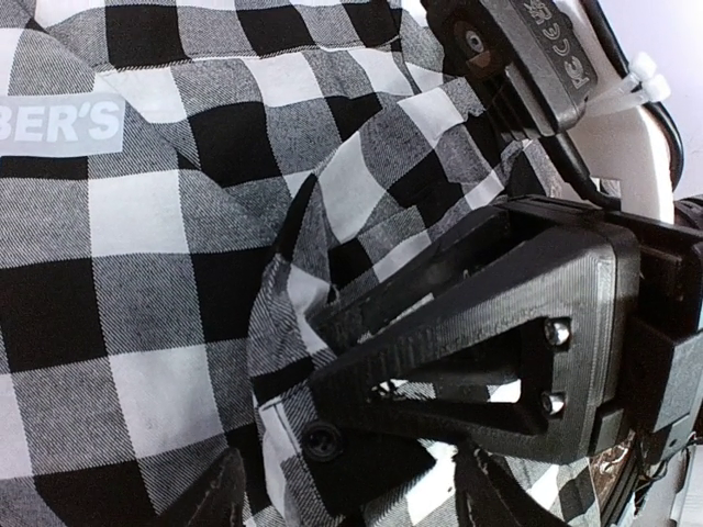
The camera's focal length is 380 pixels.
Using the camera's axis convention (x right, y down, z forward), give the vector in cm that goes from the gripper's fingertips to the white lettering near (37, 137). (-12.0, -10.3, 1.4)
